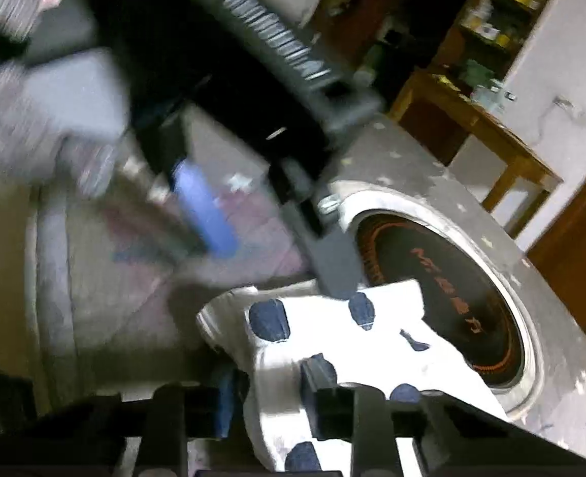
Check which of the point at 209,268 and the point at 554,360 is farther from the camera.
The point at 554,360
Using depth, how far is the point at 525,423 from the point at 286,389? Measure in cm. No need to be exact. Say it as you would aloud.
Twenty-six centimetres
I need to know which of the point at 525,423 and the point at 465,235 is farther from the camera.
The point at 465,235
